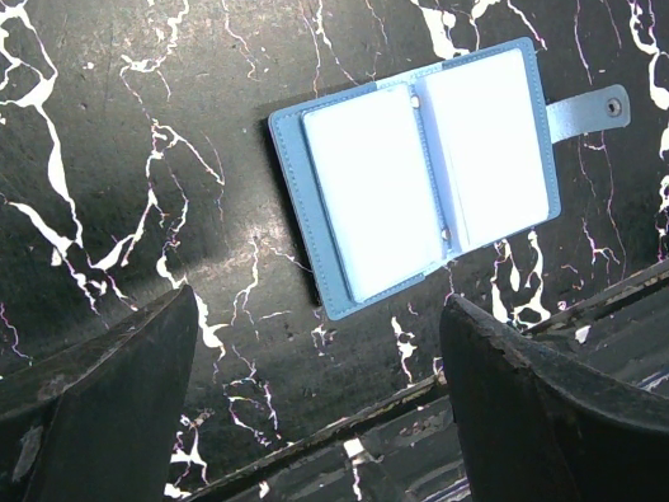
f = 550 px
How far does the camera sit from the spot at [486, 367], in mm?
The spot at [486, 367] lies at roughly 108 millimeters from the camera.
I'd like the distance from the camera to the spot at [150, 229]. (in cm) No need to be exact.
The spot at [150, 229] lies at roughly 25 centimeters from the camera.
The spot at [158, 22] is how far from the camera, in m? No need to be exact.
The camera is separated from the spot at [158, 22] by 0.23 meters.
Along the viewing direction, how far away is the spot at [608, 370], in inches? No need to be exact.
Seen from the camera, the spot at [608, 370] lies at a depth of 15 inches.
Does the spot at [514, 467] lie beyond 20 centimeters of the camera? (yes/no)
no
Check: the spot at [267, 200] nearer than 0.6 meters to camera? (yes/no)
yes
